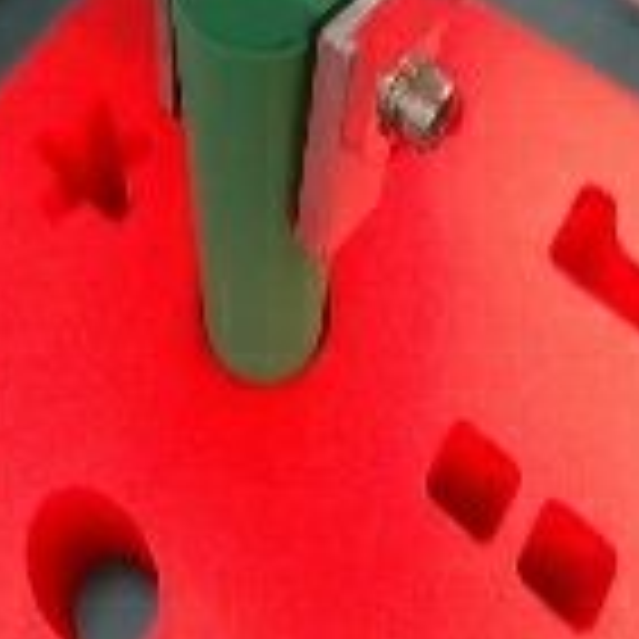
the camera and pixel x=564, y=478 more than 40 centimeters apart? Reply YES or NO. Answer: NO
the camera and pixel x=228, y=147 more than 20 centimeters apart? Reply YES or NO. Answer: NO
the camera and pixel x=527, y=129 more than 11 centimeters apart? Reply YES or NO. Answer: YES
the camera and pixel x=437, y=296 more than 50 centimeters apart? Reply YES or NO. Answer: NO
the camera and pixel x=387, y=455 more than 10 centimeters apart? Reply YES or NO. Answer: YES
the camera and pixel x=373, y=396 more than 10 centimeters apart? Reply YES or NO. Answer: YES
